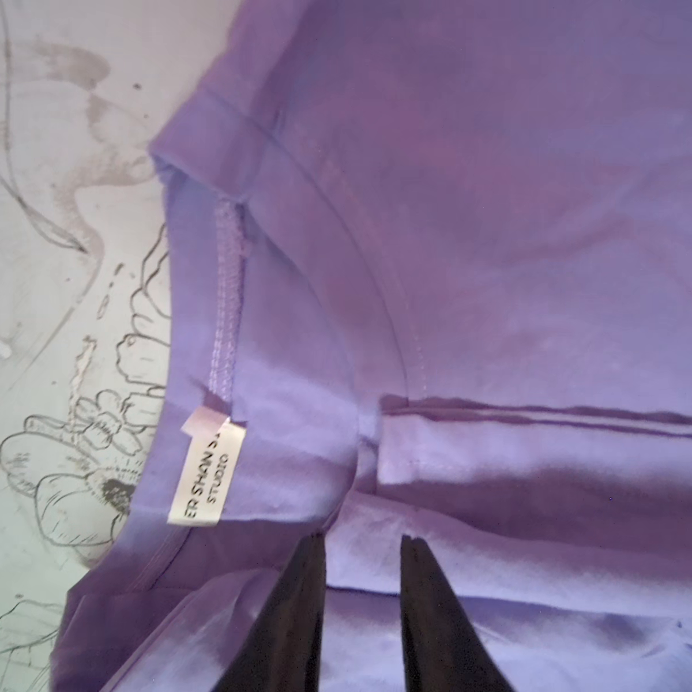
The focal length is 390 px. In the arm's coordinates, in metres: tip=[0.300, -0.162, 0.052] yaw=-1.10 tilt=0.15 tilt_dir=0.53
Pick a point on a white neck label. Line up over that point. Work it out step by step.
White neck label: at (205, 474)
Going straight down, the gripper lands at: (366, 456)
Error right in the picture: about -0.057 m
Error up in the picture: about -0.008 m
Picture right, in the arm's axes = (cos(yaw), sin(yaw)) = (cos(-1.10), sin(-1.10)) = (0.454, -0.891)
Picture up, in the arm's axes = (-sin(yaw), cos(yaw)) = (0.891, 0.454)
Move = error right * picture right + error up * picture up = -0.057 * (0.454, -0.891) + (-0.008) * (0.891, 0.454) = (-0.033, 0.047) m
Goal = tip + move = (0.300, -0.162) + (-0.033, 0.047) = (0.267, -0.115) m
Length of the move = sqrt((-0.033)^2 + 0.047^2) = 0.057 m
Lined up to begin with (within 0.02 m)? 0.057 >= 0.02, so no
